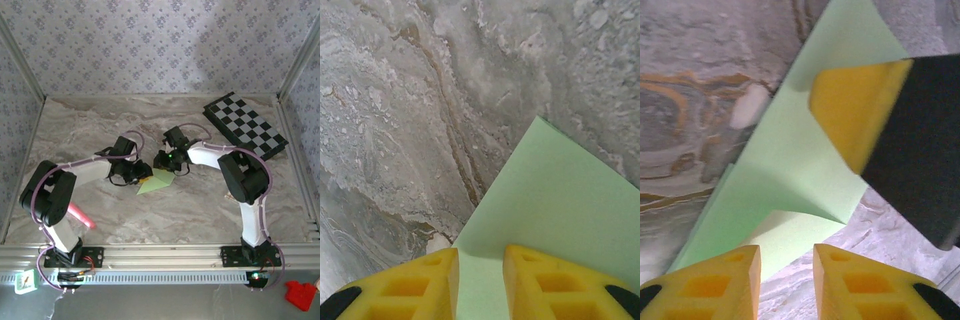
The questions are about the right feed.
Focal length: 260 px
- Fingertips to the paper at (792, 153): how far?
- 4.9 cm.
